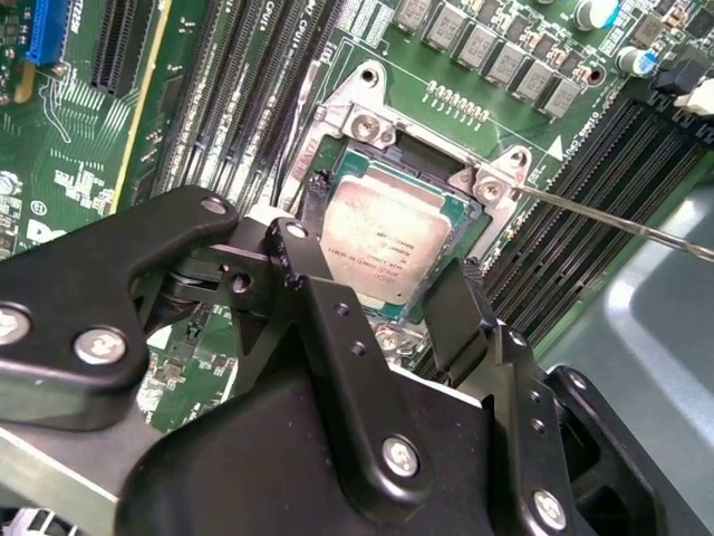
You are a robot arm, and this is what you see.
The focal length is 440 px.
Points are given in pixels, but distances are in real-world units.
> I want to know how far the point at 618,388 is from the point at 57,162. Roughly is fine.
approximately 20 cm
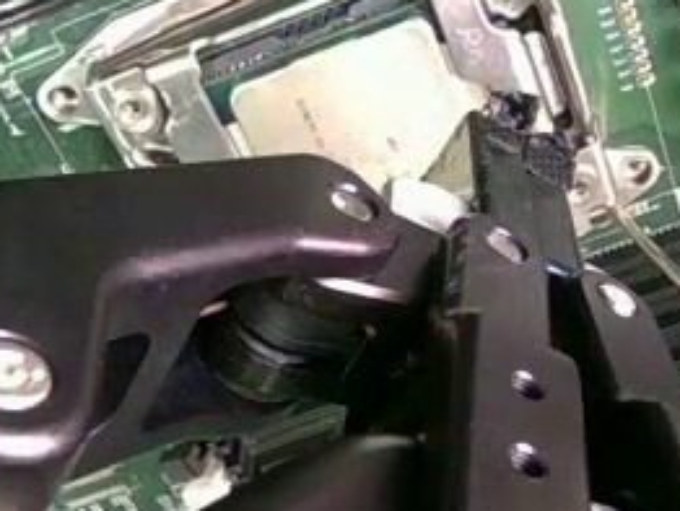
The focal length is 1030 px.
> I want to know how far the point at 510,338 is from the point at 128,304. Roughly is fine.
approximately 4 cm
